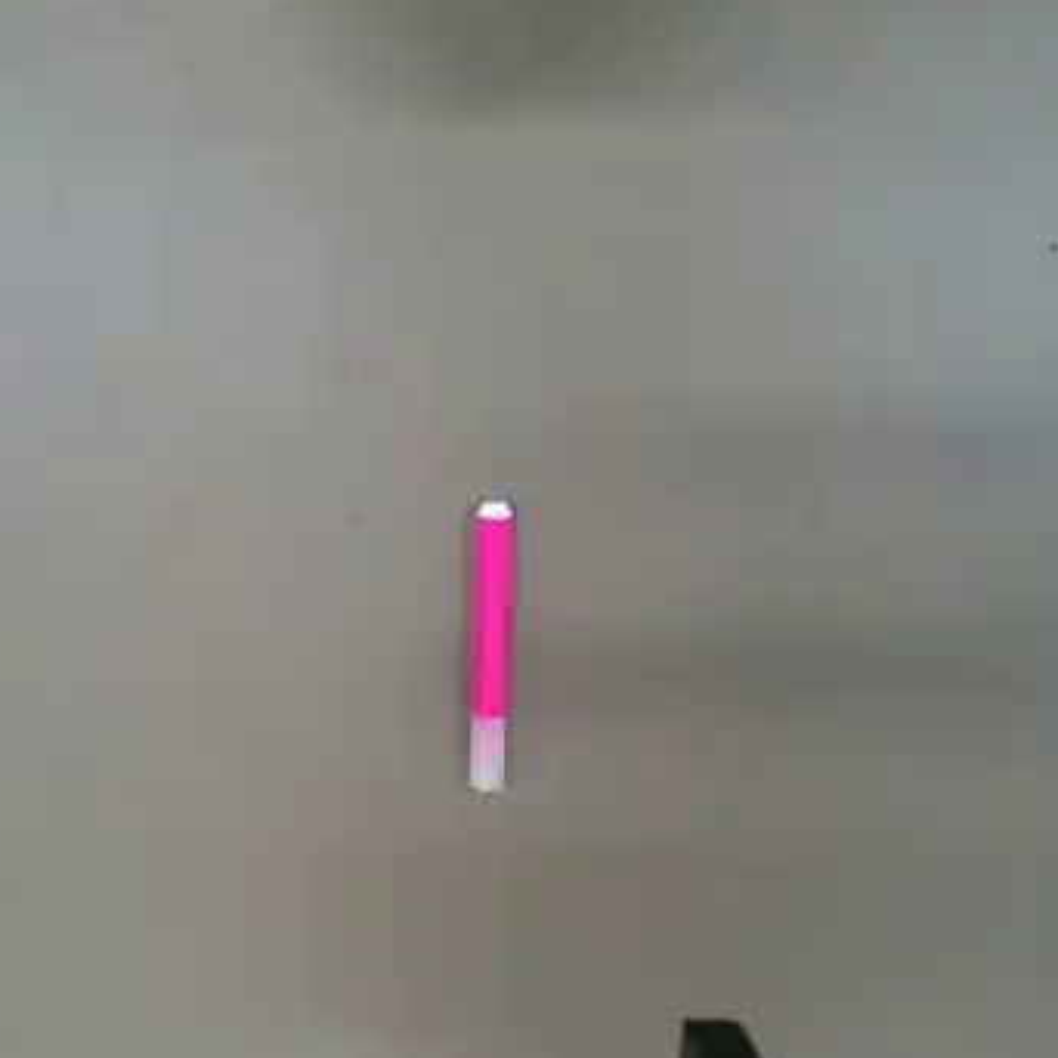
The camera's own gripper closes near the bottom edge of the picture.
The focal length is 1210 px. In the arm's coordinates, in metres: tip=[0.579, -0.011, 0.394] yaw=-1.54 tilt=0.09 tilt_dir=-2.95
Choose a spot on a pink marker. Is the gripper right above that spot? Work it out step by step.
Pink marker: at (493, 617)
Where the gripper would land: (382, 575)
Gap right in the picture ≈ 0.049 m
Gap up in the picture ≈ -0.018 m
Picture right, in the arm's axes = (cos(yaw), sin(yaw)) = (cos(-1.54), sin(-1.54)) = (0.031, -1.000)
Picture up, in the arm's axes = (-sin(yaw), cos(yaw)) = (1.000, 0.031)
Move = gap right × picture right + gap up × picture up = 0.049 × (0.031, -1.000) + (-0.018) × (1.000, 0.031) = (-0.016, -0.050) m
Target = tip + move = (0.579, -0.011) + (-0.016, -0.050) = (0.563, -0.061) m
Length of the move = √((-0.016)² + (-0.050)²) = 0.052 m
Lined up (within 0.02 m)? 0.052 ≥ 0.02, so no
